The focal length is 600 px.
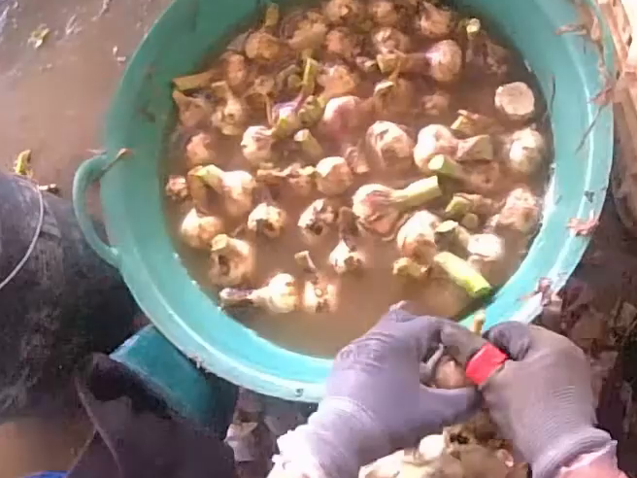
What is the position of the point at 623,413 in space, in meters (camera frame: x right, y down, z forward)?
(0.334, 0.187, 0.577)

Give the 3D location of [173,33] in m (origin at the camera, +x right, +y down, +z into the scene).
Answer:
(-0.176, -0.247, 0.671)

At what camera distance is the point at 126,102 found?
669 millimetres

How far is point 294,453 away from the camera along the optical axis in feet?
1.148

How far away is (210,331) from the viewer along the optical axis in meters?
0.567

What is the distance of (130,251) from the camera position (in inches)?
23.98

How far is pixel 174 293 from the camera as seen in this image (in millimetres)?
595

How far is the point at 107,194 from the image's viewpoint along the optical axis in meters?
0.634

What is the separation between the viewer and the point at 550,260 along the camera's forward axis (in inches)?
19.94

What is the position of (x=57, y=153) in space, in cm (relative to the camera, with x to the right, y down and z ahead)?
(-40.6, -14.2, 86.5)

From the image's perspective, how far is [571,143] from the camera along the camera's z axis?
537 millimetres

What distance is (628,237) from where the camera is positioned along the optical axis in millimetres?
629
